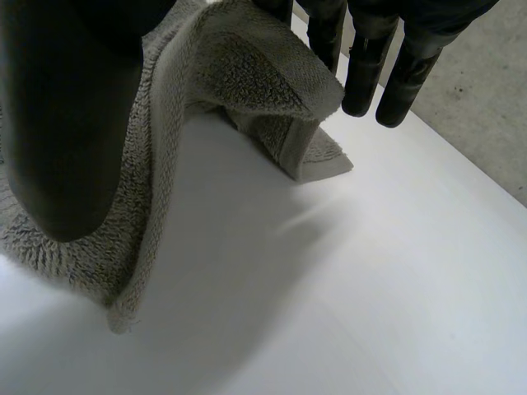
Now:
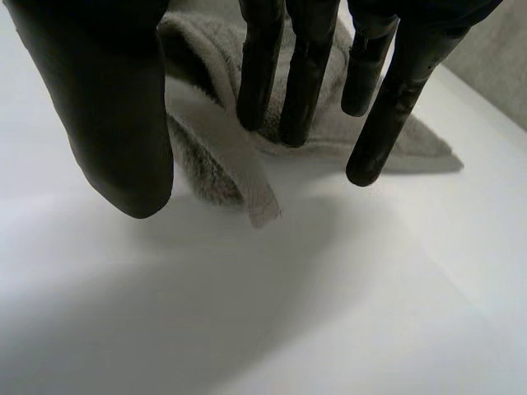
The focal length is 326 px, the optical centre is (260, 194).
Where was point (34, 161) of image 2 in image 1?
out of view
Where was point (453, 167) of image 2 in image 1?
[340, 170]
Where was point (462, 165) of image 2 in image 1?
[352, 165]
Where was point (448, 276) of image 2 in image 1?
[323, 302]
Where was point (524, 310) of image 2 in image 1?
[397, 317]
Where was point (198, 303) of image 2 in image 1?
out of view
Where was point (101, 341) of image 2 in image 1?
out of view
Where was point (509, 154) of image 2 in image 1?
[398, 144]
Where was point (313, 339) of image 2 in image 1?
out of view
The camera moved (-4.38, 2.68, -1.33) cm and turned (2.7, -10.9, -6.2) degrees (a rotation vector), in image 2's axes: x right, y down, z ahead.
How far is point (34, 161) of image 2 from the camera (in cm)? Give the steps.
In image 1: out of view, so can't triangulate
Depth ≈ 13.8 cm
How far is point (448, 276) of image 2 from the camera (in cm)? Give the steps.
In image 1: (323, 302)
Lens distortion: small
Without the rotation = (323, 302) rotated by (-2.7, 10.9, 6.2) degrees = (378, 336)
Parallax in x = 378 − 448 = -70 px
Pixels from centre = 378 − 260 = 118 px
Depth = (focal length × move right − pixels from centre × move ahead) / parallax = (326 × (-4.38) − 118 × (-1.33)) / (-70) = (-1427.88 − (-156.94)) / (-70) = -1270.94 / (-70) = 18.2 cm
